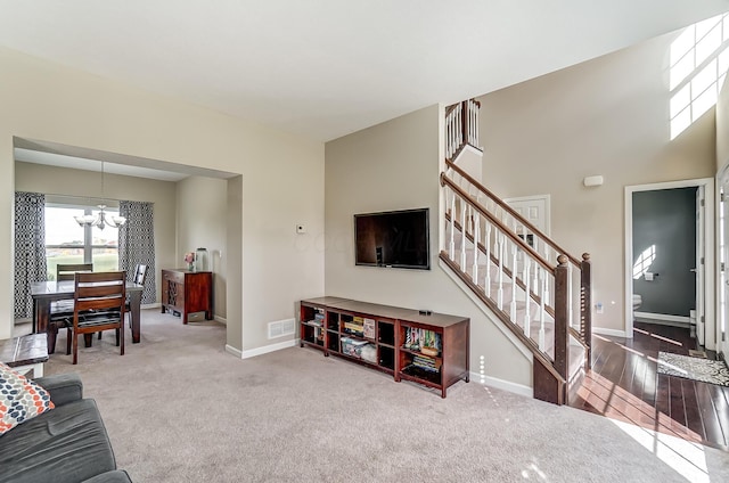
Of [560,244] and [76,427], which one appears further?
[560,244]

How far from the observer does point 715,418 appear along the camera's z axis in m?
2.50

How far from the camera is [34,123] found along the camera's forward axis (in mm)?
2744

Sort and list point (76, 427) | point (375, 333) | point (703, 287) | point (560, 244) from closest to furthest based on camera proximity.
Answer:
1. point (76, 427)
2. point (375, 333)
3. point (703, 287)
4. point (560, 244)

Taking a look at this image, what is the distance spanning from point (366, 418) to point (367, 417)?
0.8 inches

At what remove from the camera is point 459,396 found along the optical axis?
2.91 m

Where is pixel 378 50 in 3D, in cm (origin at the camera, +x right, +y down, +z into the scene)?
(11, -141, 262)

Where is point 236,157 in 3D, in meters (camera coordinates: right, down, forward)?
(-1.43, -0.93, 3.93)

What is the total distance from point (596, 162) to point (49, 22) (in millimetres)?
5854

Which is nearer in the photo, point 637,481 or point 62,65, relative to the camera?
point 637,481

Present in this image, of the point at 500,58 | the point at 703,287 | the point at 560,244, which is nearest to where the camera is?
the point at 500,58

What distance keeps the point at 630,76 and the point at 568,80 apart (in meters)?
0.73

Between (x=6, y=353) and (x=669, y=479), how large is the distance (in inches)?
153

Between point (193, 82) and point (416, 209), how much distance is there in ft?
7.86

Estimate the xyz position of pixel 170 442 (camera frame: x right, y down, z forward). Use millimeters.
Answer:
(-1232, 1276, 2242)

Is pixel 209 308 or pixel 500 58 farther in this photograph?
pixel 209 308

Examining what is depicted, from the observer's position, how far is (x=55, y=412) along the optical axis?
5.67 feet

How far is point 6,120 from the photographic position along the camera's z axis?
2635 millimetres

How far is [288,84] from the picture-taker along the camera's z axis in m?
3.15

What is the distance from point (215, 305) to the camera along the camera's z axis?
6113mm

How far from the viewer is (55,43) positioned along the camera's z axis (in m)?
2.54

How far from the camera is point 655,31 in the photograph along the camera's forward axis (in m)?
2.34

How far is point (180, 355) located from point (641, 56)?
6781 millimetres
